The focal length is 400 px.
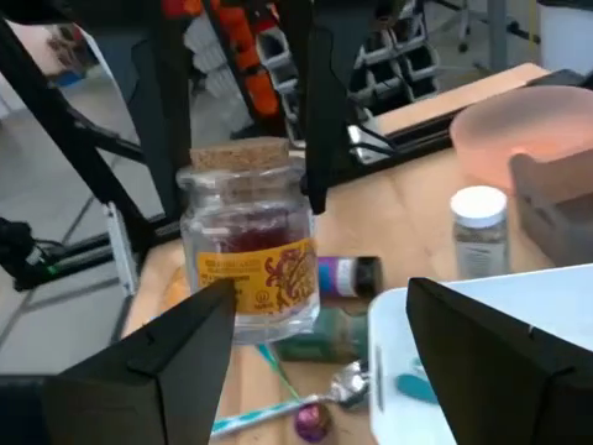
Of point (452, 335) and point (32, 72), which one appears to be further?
point (32, 72)

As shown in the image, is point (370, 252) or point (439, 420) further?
point (370, 252)

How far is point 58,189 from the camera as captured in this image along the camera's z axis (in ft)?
10.949

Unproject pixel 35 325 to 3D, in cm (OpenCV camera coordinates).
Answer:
(-138.9, 54.8, 204.5)

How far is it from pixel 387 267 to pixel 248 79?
2231mm

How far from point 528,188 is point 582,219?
81 mm

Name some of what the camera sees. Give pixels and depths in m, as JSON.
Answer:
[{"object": "pink bowl", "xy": [538, 130], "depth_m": 0.550}]

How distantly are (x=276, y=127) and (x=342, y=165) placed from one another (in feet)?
6.766

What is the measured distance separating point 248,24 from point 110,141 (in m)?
1.860

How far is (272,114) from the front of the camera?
8.414ft

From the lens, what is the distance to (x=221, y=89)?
2.611 meters

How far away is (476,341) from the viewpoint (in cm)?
7.6

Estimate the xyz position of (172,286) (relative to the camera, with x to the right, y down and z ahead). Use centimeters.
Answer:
(-16.2, 8.3, 51.2)

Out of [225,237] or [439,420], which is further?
[439,420]

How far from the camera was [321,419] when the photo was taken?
0.343 m

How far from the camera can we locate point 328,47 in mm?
112

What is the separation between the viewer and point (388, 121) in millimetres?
735

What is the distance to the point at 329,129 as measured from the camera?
0.117m
